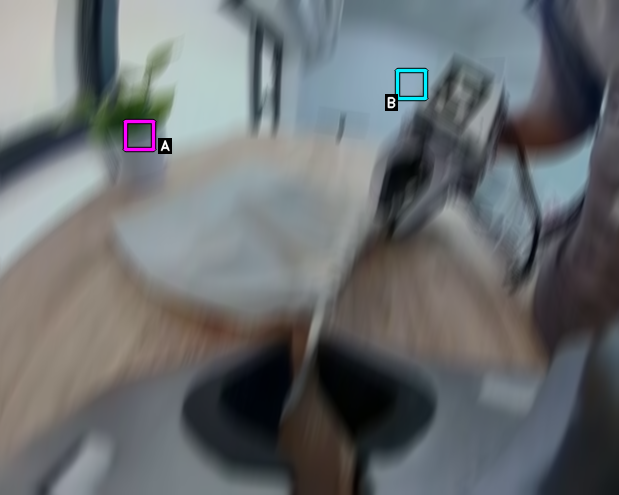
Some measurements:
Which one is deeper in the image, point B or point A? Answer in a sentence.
The farther one is point B.

